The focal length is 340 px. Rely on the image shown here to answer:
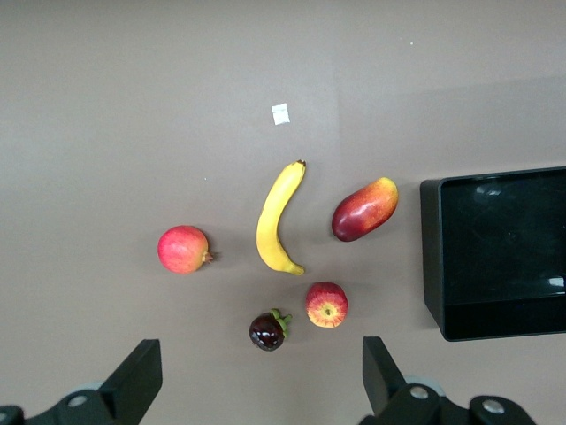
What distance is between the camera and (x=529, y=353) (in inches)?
23.54

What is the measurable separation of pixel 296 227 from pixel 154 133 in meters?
0.281

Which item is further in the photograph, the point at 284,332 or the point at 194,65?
the point at 284,332

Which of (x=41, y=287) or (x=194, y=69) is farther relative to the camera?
(x=41, y=287)

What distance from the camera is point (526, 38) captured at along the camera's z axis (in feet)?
1.686

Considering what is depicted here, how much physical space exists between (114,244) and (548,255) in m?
0.737

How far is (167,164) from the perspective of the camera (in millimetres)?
566

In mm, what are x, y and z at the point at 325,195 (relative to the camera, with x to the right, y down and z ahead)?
(65, -35, 566)

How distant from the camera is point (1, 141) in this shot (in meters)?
0.569

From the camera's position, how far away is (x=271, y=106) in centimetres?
54.5

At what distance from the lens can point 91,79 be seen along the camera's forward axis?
0.547m

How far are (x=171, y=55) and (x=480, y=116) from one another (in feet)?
1.631

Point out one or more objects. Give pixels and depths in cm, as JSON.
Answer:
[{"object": "small white scrap", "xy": [280, 114], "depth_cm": 54.7}, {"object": "banana", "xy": [269, 223], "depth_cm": 54.6}]

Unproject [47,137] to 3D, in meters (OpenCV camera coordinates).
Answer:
(-0.397, -0.131, 0.565)

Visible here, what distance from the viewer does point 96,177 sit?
0.574m

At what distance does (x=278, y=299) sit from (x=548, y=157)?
498 mm

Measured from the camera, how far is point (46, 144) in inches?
22.34

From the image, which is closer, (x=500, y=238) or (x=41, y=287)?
(x=500, y=238)
